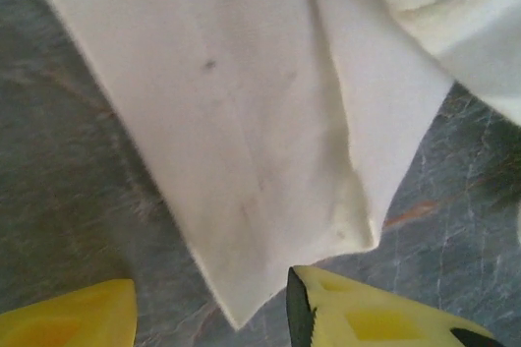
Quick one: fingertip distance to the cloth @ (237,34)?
About 2.3 inches.

